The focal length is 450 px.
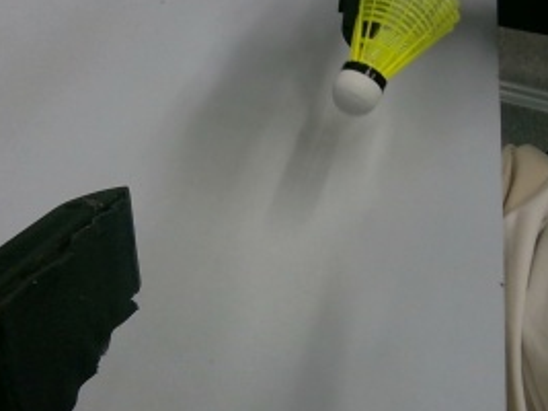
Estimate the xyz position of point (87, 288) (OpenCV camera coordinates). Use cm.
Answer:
(-3.0, 1.3, 7.5)

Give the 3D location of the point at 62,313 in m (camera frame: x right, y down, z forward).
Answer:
(-0.031, 0.016, 0.069)

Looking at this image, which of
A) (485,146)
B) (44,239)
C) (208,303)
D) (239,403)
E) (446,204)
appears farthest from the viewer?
(485,146)

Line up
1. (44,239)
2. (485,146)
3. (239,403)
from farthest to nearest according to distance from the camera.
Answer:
(485,146), (239,403), (44,239)

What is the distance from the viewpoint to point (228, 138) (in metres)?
0.320

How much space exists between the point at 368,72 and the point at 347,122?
101mm

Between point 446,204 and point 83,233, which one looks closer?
point 83,233

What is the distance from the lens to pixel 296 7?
42.0 cm

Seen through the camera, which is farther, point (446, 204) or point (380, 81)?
point (446, 204)

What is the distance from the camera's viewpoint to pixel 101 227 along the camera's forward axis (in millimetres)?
79

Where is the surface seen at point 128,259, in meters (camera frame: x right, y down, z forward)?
(-0.027, 0.010, 0.088)

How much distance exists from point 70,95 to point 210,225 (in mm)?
163

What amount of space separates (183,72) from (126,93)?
47 mm

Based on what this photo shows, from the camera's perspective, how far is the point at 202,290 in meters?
0.253

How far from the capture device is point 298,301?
249mm

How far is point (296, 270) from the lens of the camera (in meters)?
0.260

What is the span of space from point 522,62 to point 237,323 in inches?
59.37

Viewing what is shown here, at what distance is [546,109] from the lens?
1.253 metres

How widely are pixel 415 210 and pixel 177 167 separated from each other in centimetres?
16.1

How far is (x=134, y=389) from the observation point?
8.81 inches

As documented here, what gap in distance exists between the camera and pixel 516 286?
0.924ft

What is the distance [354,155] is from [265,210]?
0.255 feet

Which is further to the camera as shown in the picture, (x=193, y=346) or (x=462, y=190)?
(x=462, y=190)
